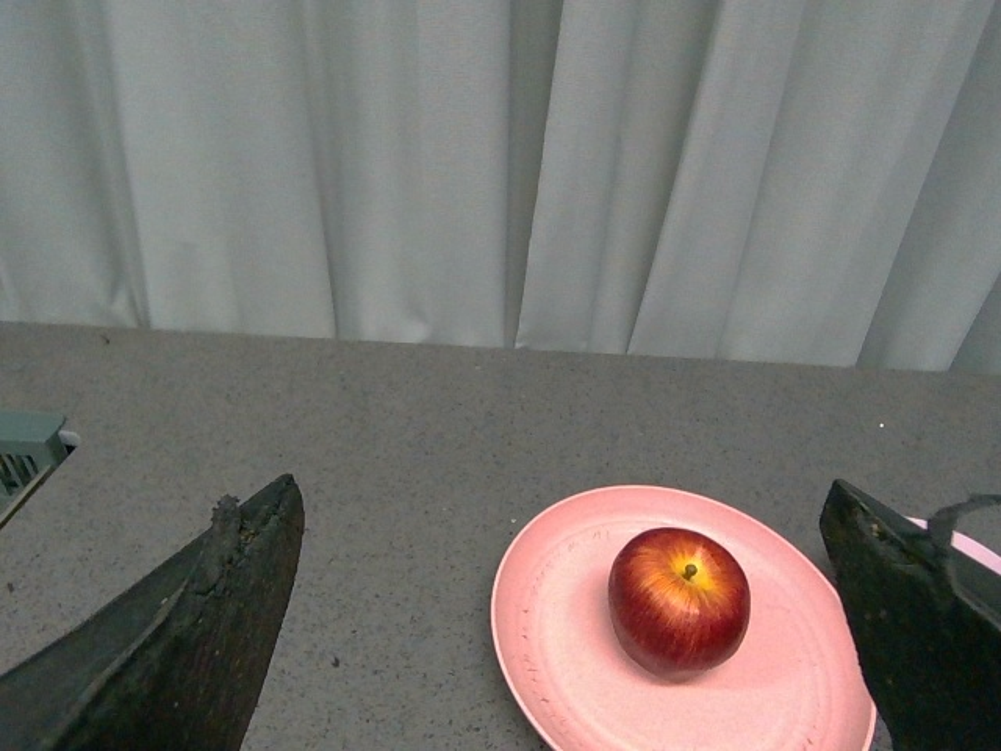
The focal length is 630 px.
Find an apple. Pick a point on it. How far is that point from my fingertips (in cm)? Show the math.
Where the fingertips would meet: pixel (562, 498), depth ≈ 10.2 cm
Apple: pixel (679, 593), depth ≈ 33.8 cm
Ahead = object depth - fingertip depth = 33.8 - 10.2 = 23.6 cm
Right of the fingertips ≈ 8.8 cm
Down from the fingertips ≈ 9.5 cm
Total distance = √(ahead² + right² + down²) = √(23.6² + 8.8² + 9.5²) = 26.9 cm
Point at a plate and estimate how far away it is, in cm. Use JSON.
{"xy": [790, 692], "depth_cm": 36.8}
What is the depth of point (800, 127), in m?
0.57
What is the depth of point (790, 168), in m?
0.59
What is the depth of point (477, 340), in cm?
69.1
